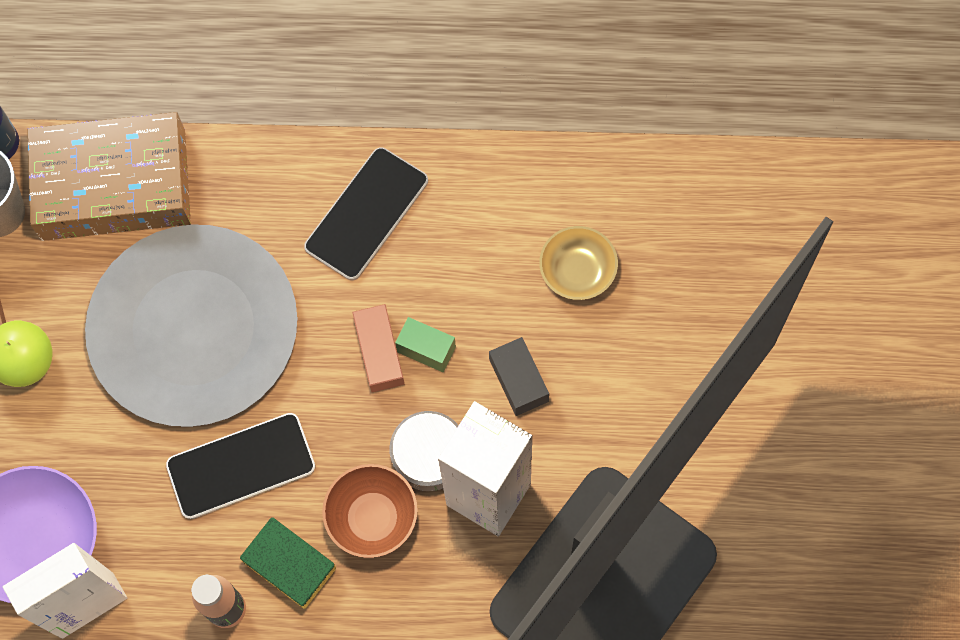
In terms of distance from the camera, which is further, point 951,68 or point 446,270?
point 951,68

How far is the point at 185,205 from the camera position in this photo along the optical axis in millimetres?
1985

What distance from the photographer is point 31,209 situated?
6.448 feet

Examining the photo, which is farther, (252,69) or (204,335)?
(252,69)

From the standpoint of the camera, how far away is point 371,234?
6.543 ft

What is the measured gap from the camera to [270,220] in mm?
2011

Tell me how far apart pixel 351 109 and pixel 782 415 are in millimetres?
1278

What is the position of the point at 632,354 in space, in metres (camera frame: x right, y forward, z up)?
(0.173, 1.951, -0.039)

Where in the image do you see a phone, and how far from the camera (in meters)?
(240, 466), 1.911 meters

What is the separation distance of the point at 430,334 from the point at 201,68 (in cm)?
124.8

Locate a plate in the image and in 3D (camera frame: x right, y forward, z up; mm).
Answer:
[191, 325], at (-331, 1968, -6)

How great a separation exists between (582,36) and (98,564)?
1534mm

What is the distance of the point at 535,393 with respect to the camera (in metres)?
1.90

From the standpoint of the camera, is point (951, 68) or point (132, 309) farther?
point (951, 68)

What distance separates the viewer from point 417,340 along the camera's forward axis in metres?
1.92

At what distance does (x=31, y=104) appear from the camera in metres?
2.99

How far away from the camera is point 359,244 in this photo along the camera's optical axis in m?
1.99

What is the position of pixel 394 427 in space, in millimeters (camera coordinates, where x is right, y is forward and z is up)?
(-96, 1930, -121)

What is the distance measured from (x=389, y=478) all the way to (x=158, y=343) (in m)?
0.32
